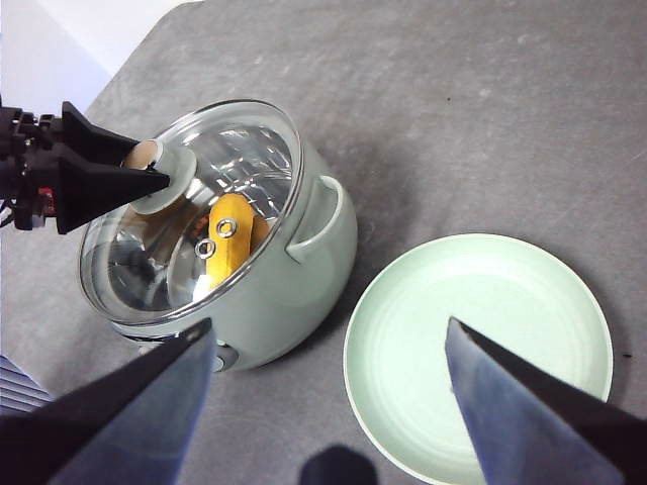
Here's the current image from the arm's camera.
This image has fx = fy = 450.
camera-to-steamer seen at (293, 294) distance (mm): 377
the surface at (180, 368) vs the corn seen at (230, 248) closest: surface at (180, 368)
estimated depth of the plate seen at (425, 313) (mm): 403
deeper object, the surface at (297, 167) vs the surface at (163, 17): surface at (163, 17)
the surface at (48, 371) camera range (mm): 592
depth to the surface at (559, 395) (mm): 88
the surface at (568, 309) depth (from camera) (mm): 346
